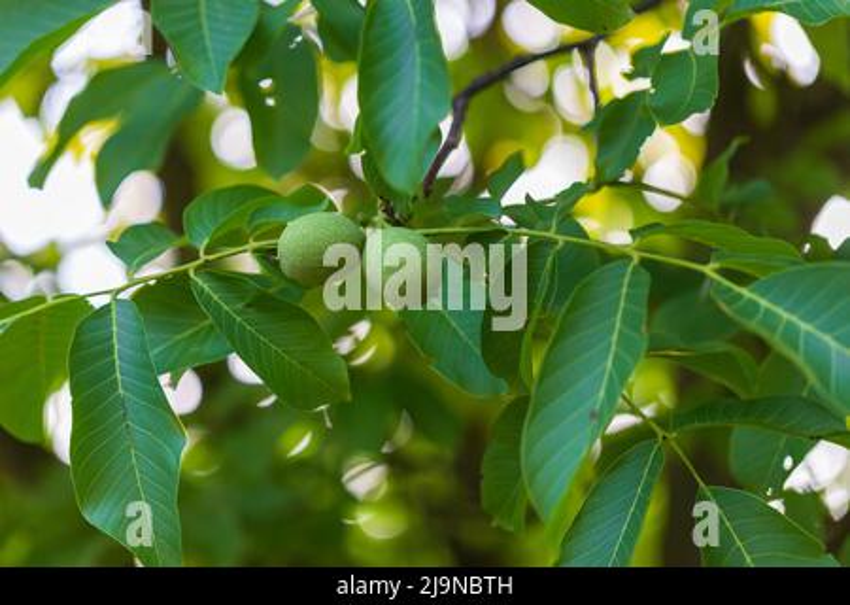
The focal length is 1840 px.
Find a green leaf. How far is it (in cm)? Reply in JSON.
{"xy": [125, 437], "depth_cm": 89.0}
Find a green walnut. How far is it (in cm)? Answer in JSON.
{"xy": [314, 246], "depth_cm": 91.8}
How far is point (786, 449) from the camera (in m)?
1.041
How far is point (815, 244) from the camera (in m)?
1.102
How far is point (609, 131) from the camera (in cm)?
104.8
